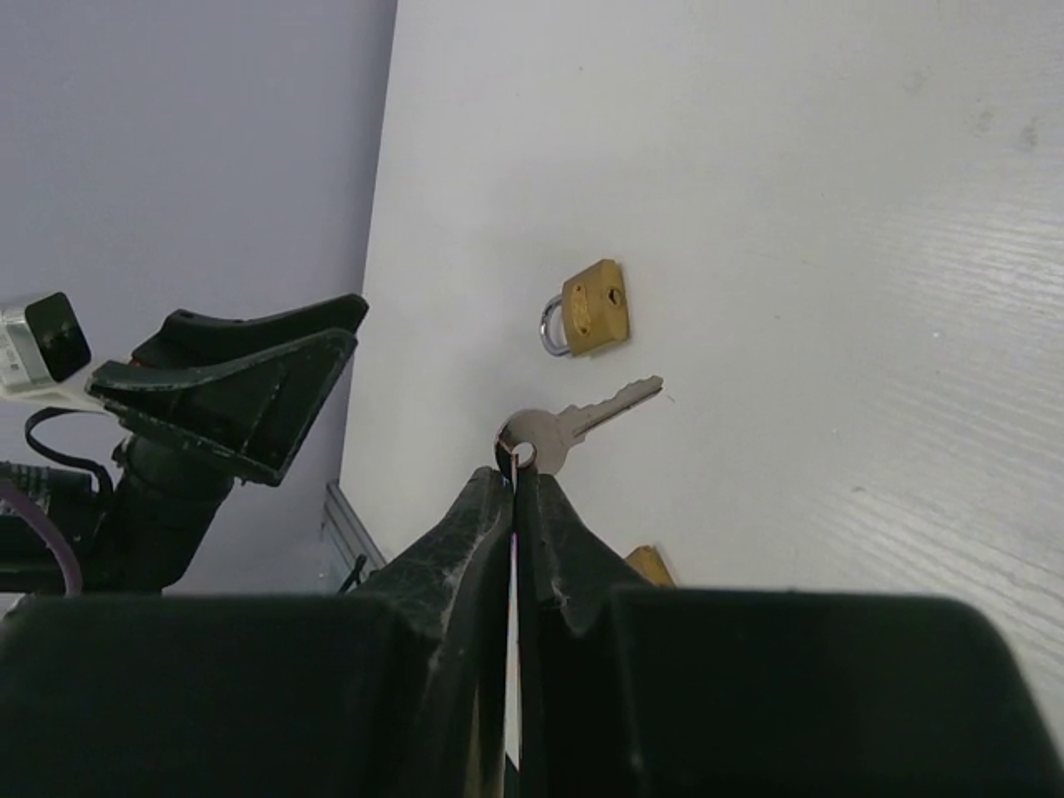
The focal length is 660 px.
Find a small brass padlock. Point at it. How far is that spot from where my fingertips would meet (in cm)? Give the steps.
Where the fingertips would meet: at (516, 476), depth ≈ 14.9 cm
Small brass padlock: at (592, 300), depth ≈ 37.0 cm
Forward = object depth - fingertip depth = 37.0 - 14.9 = 22.1 cm
Right of the fingertips ≈ 3.9 cm
Down from the fingertips ≈ -7.2 cm
Straight-line distance = √(forward² + right² + down²) = √(22.1² + 3.9² + (-7.2)²) = 23.6 cm
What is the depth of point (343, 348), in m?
0.327
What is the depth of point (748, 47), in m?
0.300
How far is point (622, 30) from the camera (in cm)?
37.2
